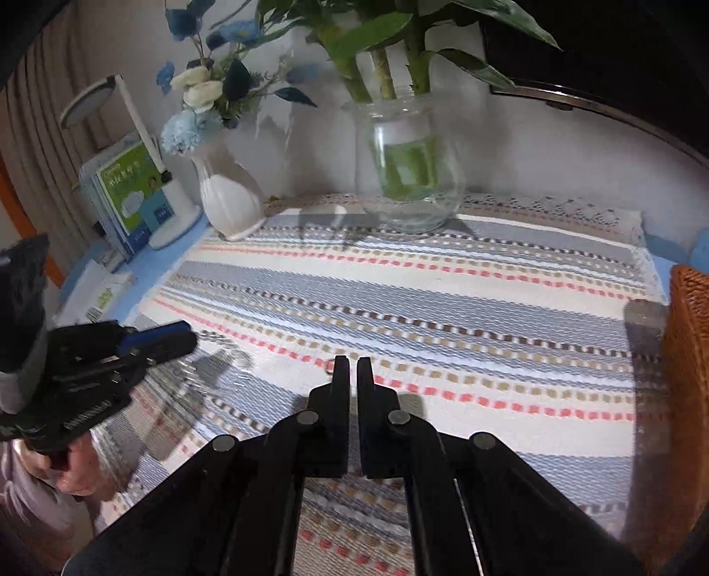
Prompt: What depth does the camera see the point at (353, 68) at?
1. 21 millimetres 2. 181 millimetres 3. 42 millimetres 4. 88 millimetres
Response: 2

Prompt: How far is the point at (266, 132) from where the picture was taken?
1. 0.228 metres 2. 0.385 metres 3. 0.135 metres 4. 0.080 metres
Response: 2

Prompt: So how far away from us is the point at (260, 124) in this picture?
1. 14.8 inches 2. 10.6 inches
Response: 1

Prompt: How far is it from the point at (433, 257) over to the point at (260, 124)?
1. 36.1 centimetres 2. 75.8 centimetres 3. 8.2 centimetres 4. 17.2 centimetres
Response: 1

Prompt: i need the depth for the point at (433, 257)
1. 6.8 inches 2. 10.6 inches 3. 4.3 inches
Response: 2

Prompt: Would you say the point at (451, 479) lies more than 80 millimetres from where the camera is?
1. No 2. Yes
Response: 1

